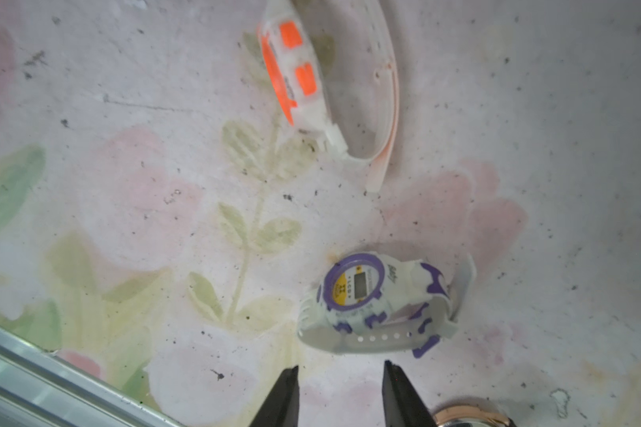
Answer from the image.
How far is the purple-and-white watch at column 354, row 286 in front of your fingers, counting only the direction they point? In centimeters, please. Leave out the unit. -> 2.1
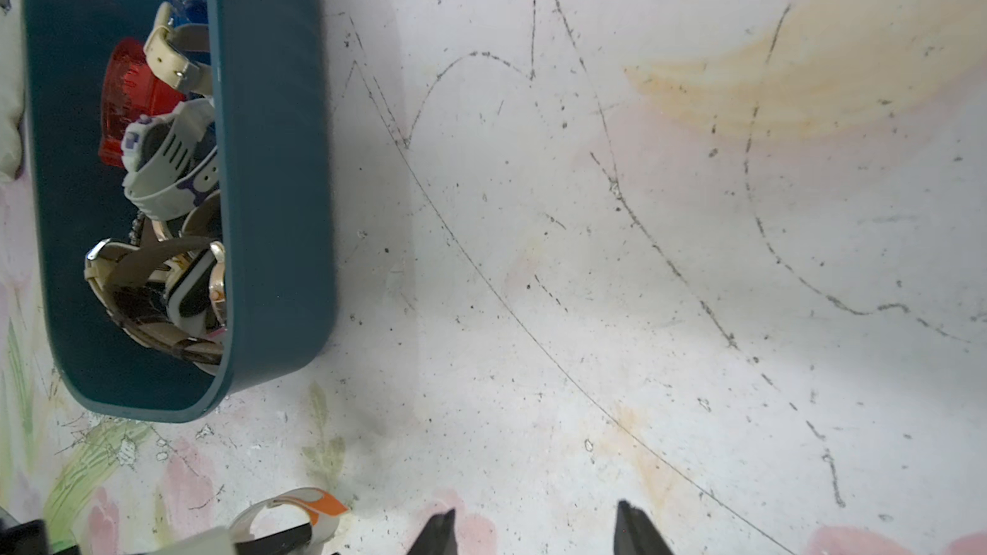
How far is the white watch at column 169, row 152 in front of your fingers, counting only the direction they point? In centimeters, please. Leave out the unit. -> 15.4
